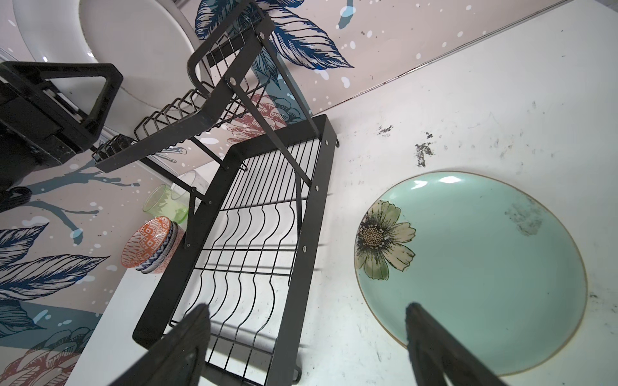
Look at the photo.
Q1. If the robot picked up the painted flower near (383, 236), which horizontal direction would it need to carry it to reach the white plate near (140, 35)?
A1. left

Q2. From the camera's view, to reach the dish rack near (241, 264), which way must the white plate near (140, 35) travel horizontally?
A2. right

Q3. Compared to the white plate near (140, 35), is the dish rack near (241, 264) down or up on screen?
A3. down

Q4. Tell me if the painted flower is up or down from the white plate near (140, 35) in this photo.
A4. down

